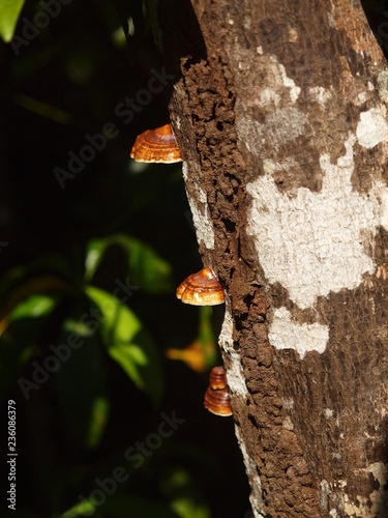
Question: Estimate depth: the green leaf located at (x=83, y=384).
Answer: approximately 36.5 in

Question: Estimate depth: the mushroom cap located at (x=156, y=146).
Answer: approximately 29.3 in

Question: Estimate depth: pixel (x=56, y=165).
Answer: approximately 46.9 in

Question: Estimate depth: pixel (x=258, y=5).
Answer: approximately 23.9 in

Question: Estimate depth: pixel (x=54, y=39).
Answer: approximately 41.7 in

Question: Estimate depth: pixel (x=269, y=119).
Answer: approximately 24.6 in

